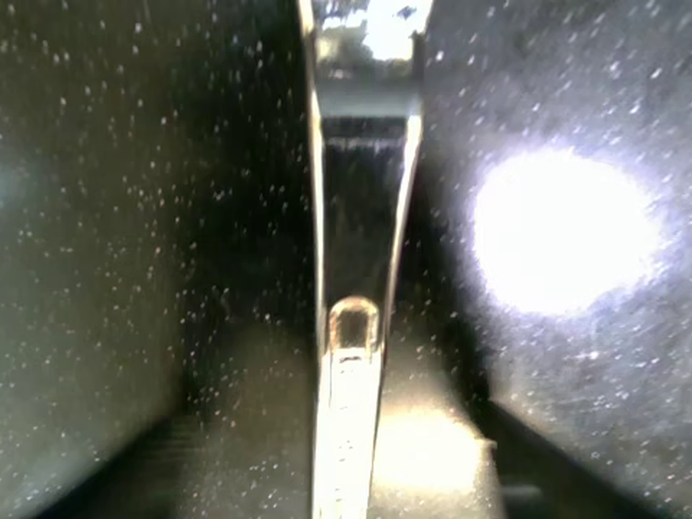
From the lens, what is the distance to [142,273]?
0.271 feet

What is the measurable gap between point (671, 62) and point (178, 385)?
102mm

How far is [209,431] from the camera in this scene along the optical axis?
0.316 feet

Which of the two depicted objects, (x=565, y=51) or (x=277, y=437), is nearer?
(x=565, y=51)

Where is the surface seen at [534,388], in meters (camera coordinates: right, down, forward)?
(0.037, 0.026, 0.095)

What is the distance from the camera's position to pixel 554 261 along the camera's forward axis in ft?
0.28

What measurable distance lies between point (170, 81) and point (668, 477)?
0.419ft

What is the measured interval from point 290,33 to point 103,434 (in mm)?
87

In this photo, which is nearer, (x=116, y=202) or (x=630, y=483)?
(x=116, y=202)

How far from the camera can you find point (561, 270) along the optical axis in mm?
86

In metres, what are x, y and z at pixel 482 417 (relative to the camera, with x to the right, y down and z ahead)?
(0.027, 0.032, 0.095)

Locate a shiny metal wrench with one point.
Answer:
(358, 289)

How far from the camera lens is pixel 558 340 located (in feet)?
0.30

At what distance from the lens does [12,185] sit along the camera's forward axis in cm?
7.6

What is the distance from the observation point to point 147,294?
0.08m

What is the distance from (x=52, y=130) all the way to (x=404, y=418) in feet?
0.27

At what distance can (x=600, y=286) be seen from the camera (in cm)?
8.7

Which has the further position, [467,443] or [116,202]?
[467,443]
